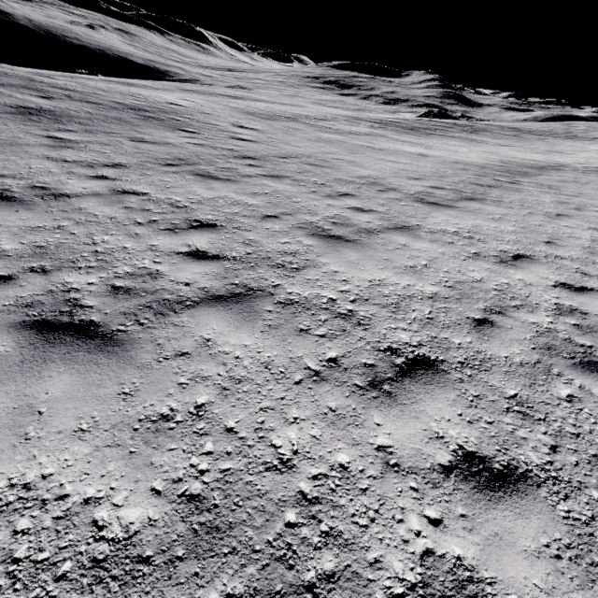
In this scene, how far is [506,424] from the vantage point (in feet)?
8.59

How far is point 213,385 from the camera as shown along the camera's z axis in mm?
2660

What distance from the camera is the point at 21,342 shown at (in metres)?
2.81

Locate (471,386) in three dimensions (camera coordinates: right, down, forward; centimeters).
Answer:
(169, 85, 293)

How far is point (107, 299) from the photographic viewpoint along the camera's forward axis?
11.2 ft

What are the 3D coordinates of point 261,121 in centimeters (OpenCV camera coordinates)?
(-220, -1033, 1736)

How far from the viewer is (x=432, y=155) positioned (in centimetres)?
1538

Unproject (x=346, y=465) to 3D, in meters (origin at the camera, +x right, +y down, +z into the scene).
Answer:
(0.35, 1.23, 2.21)

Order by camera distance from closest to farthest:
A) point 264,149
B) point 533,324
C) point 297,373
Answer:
point 297,373, point 533,324, point 264,149

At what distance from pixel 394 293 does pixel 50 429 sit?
3.84m

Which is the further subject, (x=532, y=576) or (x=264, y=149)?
(x=264, y=149)

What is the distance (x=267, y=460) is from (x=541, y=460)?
2.17m

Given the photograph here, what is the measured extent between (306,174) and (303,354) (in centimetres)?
740

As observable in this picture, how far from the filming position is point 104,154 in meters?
8.05

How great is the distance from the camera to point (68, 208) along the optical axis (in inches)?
203

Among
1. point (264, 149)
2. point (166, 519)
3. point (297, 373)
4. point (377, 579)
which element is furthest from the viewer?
point (264, 149)

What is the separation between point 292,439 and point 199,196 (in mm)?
5633

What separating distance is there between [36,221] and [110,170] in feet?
10.2

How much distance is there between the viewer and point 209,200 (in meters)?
6.30

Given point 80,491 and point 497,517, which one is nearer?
point 80,491

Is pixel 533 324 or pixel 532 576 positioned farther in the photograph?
pixel 533 324

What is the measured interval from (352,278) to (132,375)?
3009 mm

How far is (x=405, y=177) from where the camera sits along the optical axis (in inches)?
401
